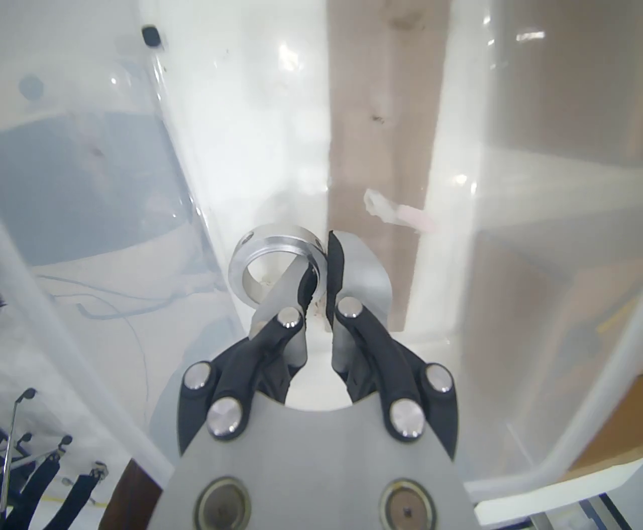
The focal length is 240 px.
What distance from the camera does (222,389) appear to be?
0.208 ft

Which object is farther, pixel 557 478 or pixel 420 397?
pixel 557 478

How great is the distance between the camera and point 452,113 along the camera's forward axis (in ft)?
0.404

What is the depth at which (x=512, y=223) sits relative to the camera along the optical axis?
0.401 feet

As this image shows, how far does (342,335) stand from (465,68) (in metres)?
0.141

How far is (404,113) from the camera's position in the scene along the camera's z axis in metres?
0.123

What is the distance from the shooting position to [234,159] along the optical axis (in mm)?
134

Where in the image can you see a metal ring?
(275,239)

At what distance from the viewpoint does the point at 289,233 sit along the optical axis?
107mm

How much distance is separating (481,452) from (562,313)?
95mm

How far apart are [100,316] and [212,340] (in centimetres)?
8.0

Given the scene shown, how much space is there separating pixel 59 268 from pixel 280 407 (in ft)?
0.269

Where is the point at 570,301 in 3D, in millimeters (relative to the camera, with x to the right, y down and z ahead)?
(103, 19, 92)

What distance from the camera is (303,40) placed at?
110mm

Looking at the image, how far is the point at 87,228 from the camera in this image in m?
0.083

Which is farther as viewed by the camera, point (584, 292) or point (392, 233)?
point (392, 233)

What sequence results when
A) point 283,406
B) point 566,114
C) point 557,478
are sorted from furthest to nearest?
point 557,478 > point 566,114 > point 283,406

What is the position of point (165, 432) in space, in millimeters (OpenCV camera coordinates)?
(-72, 82, 105)
